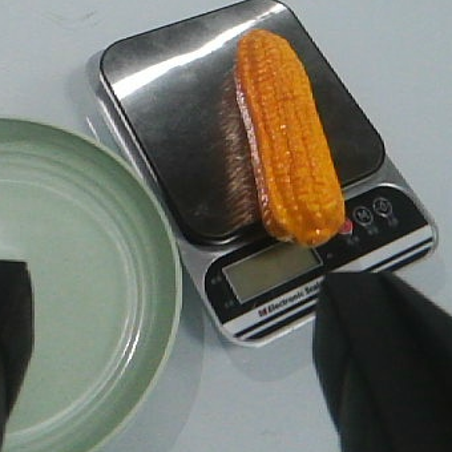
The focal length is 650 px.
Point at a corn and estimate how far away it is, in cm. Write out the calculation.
Location: (299, 192)
Edges: (250, 144), (322, 130)
Apparent size = √((322 - 250)² + (144 - 130)²) = 73 px
Physical size ≈ 3.8 cm
Depth = focal length · physical size / apparent size = 650 · 3.8 / 73 = 33.8 cm
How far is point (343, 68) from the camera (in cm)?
46.2
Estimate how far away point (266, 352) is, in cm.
35.7
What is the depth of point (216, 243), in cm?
35.0
